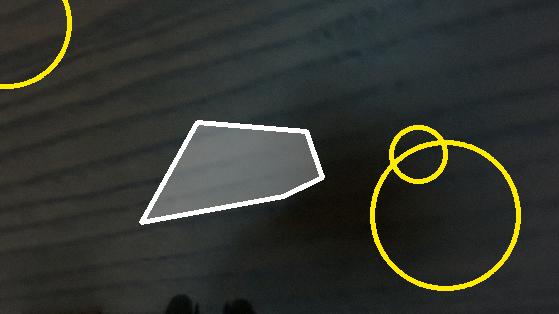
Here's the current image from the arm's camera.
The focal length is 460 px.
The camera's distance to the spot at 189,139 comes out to 13cm.
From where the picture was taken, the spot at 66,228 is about 14cm away.
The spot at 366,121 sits 13cm from the camera.
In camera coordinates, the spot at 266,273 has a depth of 13cm.
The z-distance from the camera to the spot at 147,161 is 13cm.
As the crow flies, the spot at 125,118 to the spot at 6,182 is 5cm.
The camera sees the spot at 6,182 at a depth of 14cm.
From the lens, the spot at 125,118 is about 13cm away.
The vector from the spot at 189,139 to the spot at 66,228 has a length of 5cm.
